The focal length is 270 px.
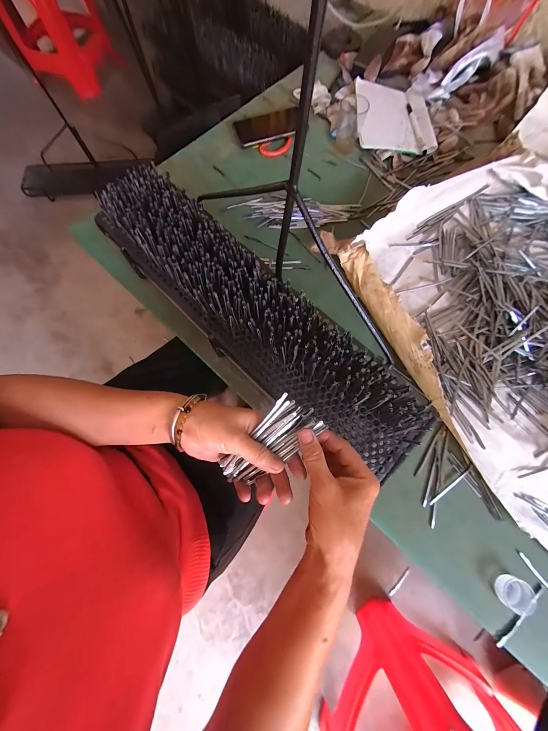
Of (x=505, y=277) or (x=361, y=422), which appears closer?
(x=361, y=422)

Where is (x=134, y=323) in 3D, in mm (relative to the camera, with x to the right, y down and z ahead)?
(-583, -175, 1136)

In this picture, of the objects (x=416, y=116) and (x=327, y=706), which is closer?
(x=416, y=116)

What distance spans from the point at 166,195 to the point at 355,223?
1.229 ft

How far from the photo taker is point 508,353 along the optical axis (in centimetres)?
46.5

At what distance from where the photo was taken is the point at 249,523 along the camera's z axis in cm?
44.9

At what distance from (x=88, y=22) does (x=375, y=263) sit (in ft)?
7.815

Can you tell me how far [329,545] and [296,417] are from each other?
11.6 cm

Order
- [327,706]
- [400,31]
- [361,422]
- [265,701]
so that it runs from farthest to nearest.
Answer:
1. [327,706]
2. [400,31]
3. [361,422]
4. [265,701]

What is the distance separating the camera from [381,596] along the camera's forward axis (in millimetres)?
890

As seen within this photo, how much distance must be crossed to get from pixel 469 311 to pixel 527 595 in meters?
0.441

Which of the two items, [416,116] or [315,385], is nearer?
[315,385]

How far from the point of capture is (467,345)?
48.2 centimetres

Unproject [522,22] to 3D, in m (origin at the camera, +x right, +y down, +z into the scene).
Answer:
(0.592, -0.815, 0.647)

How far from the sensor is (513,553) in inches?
15.61

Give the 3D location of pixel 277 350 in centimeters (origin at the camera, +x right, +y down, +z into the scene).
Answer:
(0.5, -2.1, 39.0)

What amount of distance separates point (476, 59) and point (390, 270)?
638mm

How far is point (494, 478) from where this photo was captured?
1.365 ft

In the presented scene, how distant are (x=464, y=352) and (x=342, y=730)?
3.324ft

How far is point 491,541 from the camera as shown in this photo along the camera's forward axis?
0.399 m

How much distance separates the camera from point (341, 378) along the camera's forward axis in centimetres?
38.2

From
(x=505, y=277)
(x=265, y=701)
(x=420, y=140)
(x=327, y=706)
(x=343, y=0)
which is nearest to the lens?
(x=265, y=701)

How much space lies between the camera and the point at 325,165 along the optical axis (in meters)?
0.623
